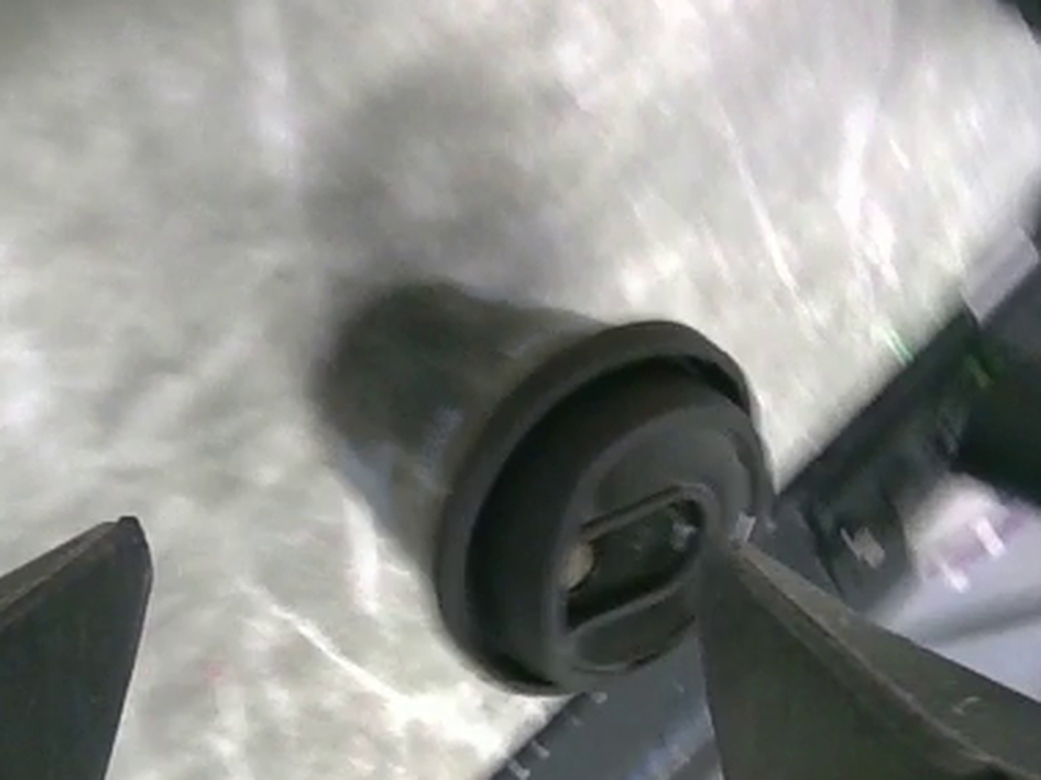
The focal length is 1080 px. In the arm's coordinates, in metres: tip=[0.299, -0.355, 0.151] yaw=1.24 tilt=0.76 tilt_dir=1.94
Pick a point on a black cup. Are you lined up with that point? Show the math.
Black cup: at (547, 457)
Where the gripper would land, going straight down: (94, 304)
Gap right in the picture ≈ 0.055 m
Gap up in the picture ≈ -0.016 m
Picture right, in the arm's axes = (cos(yaw), sin(yaw)) = (cos(1.24), sin(1.24)) = (0.325, 0.946)
Picture up, in the arm's axes = (-sin(yaw), cos(yaw)) = (-0.946, 0.325)
Move = gap right × picture right + gap up × picture up = 0.055 × (0.325, 0.946) + (-0.016) × (-0.946, 0.325) = (0.033, 0.047) m
New position = tip + move = (0.299, -0.355) + (0.033, 0.047) = (0.332, -0.308) m
Distance to move = √(0.033² + 0.047²) = 0.057 m
Lined up (within 0.02 m)? 0.057 ≥ 0.02, so no
